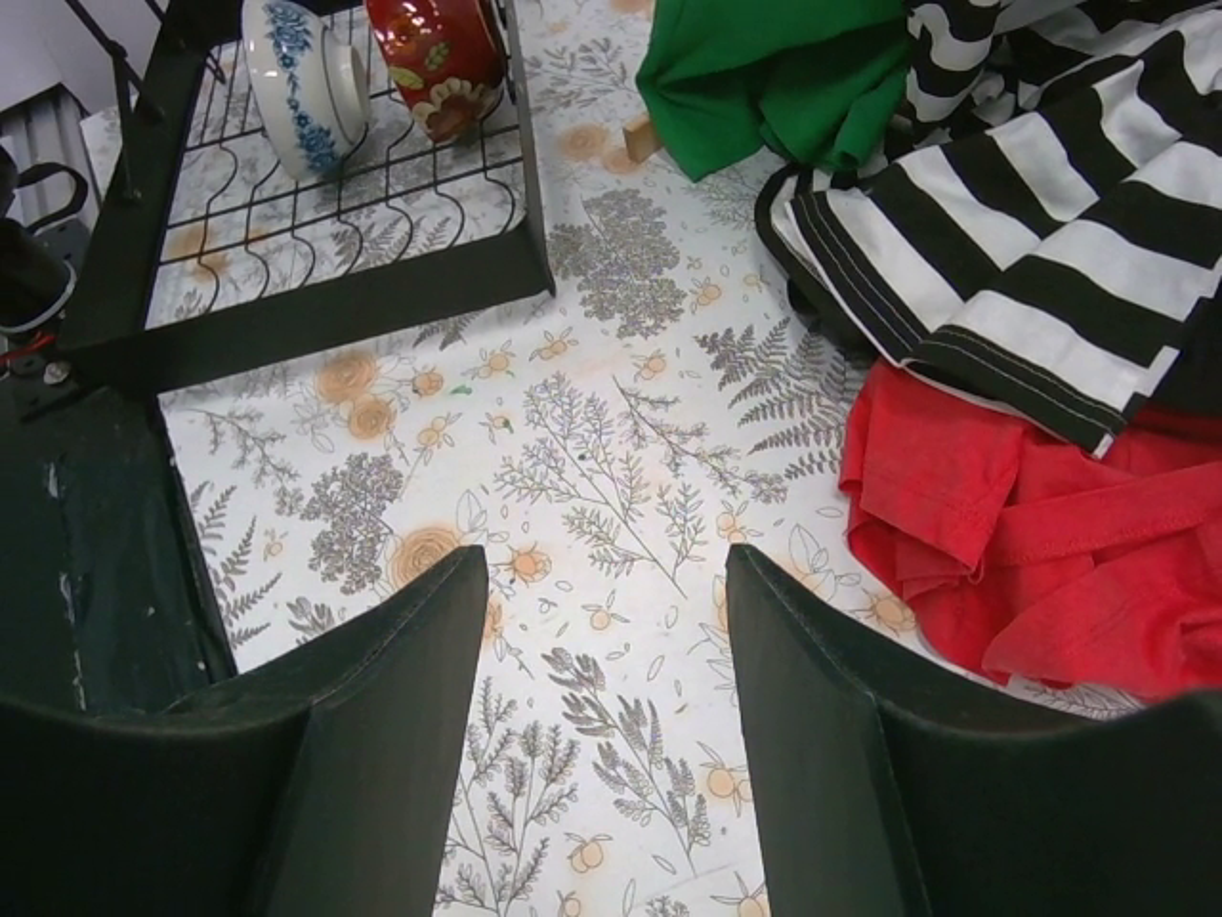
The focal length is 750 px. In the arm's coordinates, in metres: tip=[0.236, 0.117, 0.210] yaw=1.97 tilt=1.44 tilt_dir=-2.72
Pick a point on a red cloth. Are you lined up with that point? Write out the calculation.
Red cloth: pixel (1054, 564)
Where the gripper would land if it went straight down: (689, 761)
Offset right in the picture ≈ 0.143 m
Offset up in the picture ≈ 0.055 m
Picture right, in the arm's axes = (cos(yaw), sin(yaw)) = (cos(1.97), sin(1.97)) = (-0.389, 0.921)
Picture up, in the arm's axes = (-sin(yaw), cos(yaw)) = (-0.921, -0.389)
Move = offset right × picture right + offset up × picture up = 0.143 × (-0.389, 0.921) + 0.055 × (-0.921, -0.389) = (-0.106, 0.110) m
Target = tip + move = (0.236, 0.117) + (-0.106, 0.110) = (0.130, 0.227) m
Distance to move = √((-0.106)² + 0.110²) = 0.153 m
Lined up (within 0.02 m)? 0.153 ≥ 0.02, so no
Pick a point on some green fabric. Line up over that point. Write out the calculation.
Green fabric: pixel (799, 77)
Where the gripper would land if it went straight down: (689, 761)
Offset right in the picture ≈ 0.089 m
Offset up in the picture ≈ 0.366 m
Picture right, in the arm's axes = (cos(yaw), sin(yaw)) = (cos(1.97), sin(1.97)) = (-0.389, 0.921)
Picture up, in the arm's axes = (-sin(yaw), cos(yaw)) = (-0.921, -0.389)
Move = offset right × picture right + offset up × picture up = 0.089 × (-0.389, 0.921) + 0.366 × (-0.921, -0.389) = (-0.372, -0.060) m
Target = tip + move = (0.236, 0.117) + (-0.372, -0.060) = (-0.136, 0.057) m
Distance to move = √((-0.372)² + (-0.060)²) = 0.377 m
Lined up already (within 0.02 m)? 0.377 ≥ 0.02, so no
